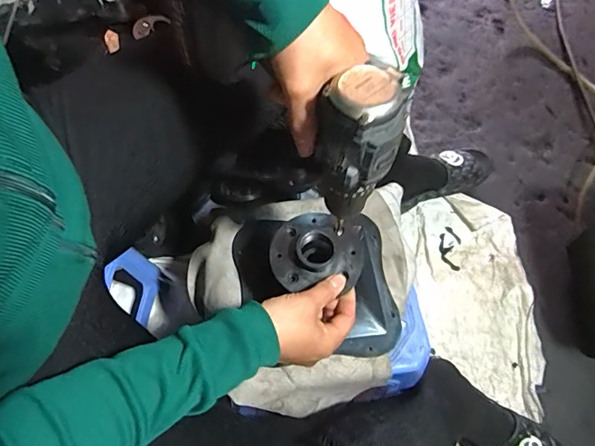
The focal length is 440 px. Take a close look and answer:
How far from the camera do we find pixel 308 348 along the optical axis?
1.296 ft

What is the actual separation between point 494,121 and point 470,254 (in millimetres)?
326

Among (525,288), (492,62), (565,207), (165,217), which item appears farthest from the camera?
(492,62)

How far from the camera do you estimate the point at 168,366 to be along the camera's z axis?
34.5 cm

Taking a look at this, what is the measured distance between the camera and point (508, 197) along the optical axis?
895mm

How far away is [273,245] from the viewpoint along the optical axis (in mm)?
472

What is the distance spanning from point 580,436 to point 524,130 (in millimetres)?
573

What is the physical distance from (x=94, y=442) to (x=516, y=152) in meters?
0.910

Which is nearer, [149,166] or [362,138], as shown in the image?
[362,138]

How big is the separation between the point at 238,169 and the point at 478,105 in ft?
1.920

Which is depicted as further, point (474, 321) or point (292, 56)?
point (474, 321)

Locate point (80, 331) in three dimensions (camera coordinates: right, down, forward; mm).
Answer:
(-204, 102, 401)

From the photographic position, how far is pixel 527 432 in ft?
2.121

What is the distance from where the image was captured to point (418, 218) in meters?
0.872

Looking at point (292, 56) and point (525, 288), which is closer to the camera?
point (292, 56)

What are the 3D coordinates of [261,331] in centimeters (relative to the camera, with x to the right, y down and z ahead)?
(-3.1, 9.1, 37.1)

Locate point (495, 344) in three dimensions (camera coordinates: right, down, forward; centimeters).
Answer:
(32.7, 20.2, 76.6)

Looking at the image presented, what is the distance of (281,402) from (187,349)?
0.650 ft

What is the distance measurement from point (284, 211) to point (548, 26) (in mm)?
935

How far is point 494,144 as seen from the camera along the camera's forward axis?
3.057 ft

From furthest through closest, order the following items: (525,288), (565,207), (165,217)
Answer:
(565,207), (525,288), (165,217)

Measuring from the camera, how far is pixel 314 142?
0.355 meters

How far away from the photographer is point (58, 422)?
29.4 centimetres
